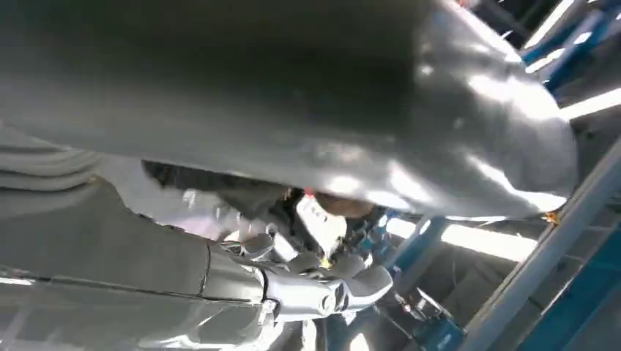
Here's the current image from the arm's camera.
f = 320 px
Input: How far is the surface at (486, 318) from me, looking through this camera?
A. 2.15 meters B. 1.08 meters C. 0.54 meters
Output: A. 2.15 meters
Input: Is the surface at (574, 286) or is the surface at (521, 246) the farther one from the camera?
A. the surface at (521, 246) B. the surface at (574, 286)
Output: A. the surface at (521, 246)
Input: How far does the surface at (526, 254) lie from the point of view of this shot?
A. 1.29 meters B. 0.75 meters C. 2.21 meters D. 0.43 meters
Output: C. 2.21 meters
